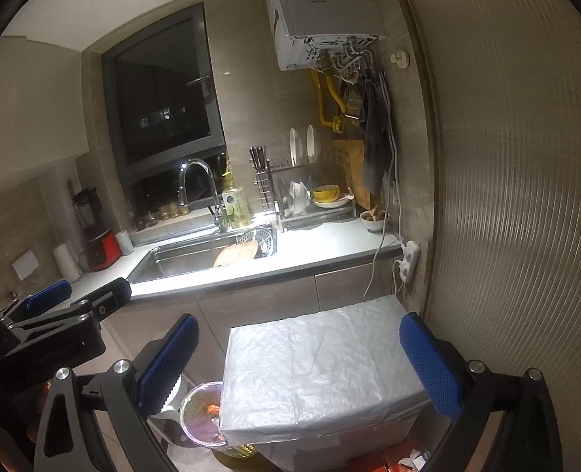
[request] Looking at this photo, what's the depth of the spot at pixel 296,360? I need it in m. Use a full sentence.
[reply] The spot at pixel 296,360 is at a depth of 0.618 m.
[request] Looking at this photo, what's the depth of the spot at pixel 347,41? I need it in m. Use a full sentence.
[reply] The spot at pixel 347,41 is at a depth of 0.619 m.
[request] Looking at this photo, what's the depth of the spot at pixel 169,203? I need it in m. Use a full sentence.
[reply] The spot at pixel 169,203 is at a depth of 1.403 m.
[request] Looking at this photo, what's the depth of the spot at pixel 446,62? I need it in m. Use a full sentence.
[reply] The spot at pixel 446,62 is at a depth of 0.318 m.
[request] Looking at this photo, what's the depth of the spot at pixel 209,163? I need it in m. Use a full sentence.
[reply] The spot at pixel 209,163 is at a depth of 1.327 m.
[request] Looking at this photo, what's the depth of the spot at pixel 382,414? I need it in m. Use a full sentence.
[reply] The spot at pixel 382,414 is at a depth of 0.429 m.
